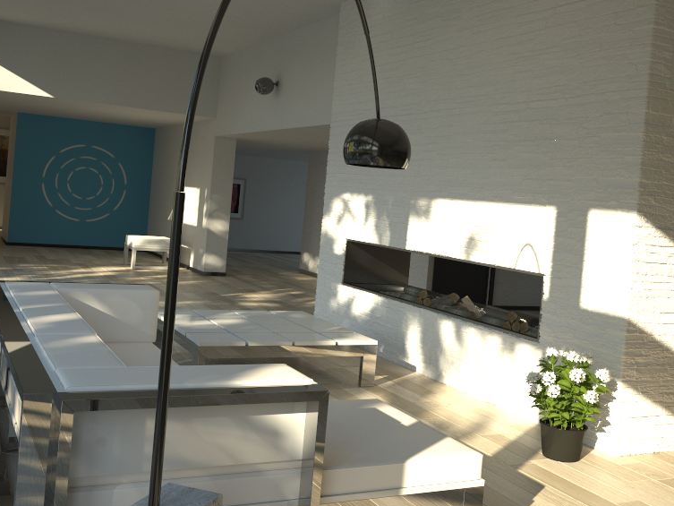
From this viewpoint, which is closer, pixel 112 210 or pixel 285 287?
pixel 285 287

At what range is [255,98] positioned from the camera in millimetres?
9656

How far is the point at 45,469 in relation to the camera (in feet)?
7.09

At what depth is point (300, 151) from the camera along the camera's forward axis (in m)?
13.1

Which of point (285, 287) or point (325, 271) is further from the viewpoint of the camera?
point (285, 287)

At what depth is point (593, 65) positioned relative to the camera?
4419 millimetres

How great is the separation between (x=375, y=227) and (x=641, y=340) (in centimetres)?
275

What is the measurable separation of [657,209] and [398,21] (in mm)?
2976

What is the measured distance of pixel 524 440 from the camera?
4.38 metres

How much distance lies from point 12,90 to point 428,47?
20.0ft

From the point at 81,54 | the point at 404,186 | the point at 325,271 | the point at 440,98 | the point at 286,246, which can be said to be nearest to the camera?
the point at 440,98

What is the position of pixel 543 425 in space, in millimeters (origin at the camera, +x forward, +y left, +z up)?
(4077, -1052, -877)

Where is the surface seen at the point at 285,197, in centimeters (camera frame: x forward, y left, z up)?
(1647, 106, 116)

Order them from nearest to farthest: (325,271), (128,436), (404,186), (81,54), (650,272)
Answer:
(128,436), (650,272), (404,186), (325,271), (81,54)

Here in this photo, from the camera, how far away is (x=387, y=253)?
721cm

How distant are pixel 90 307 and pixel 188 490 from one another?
7.67 ft

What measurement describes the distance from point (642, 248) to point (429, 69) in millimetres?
2406

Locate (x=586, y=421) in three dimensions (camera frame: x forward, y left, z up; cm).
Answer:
(438, -137, -92)

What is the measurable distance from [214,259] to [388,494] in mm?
8754

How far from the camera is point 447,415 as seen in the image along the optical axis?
15.6 ft

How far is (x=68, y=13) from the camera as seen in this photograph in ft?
29.2

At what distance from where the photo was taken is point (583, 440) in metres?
4.06

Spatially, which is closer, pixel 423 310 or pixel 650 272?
pixel 650 272
